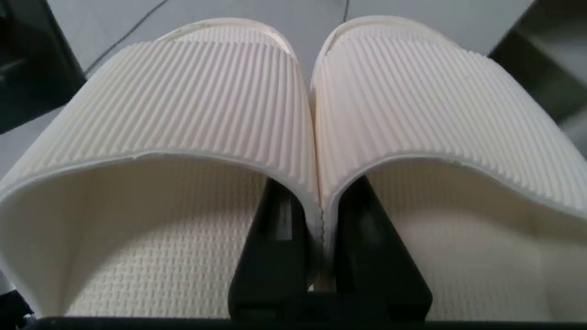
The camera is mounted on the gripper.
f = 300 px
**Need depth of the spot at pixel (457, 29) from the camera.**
Approximately 41.6 cm.

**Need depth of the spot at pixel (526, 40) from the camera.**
Approximately 41.2 cm.

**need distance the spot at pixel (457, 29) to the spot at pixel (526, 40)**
Approximately 9.8 cm.

